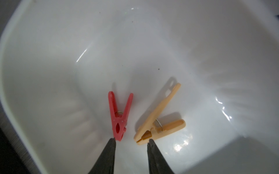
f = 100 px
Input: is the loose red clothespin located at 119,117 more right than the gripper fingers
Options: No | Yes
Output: No
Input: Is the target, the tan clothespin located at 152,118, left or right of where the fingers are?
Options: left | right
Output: right
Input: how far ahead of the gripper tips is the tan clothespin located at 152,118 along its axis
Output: 2.4 cm.
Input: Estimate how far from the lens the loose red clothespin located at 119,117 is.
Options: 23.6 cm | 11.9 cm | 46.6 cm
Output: 11.9 cm
